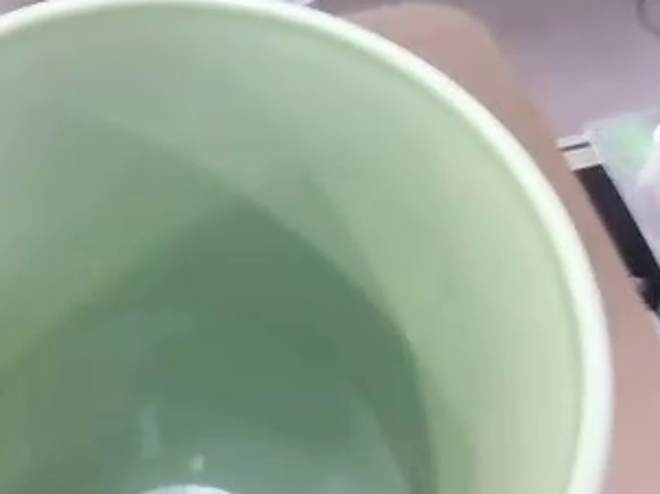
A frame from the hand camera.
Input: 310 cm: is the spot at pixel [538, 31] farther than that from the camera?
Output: no
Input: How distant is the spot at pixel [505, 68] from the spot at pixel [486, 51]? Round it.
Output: 2 cm
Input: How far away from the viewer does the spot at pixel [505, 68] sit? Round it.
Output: 60 cm
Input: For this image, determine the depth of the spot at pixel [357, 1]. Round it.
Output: 203 cm
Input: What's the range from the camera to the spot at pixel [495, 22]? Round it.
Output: 196 cm
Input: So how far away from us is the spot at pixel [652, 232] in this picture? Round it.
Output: 67 cm
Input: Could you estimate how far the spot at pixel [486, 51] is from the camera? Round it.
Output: 61 cm
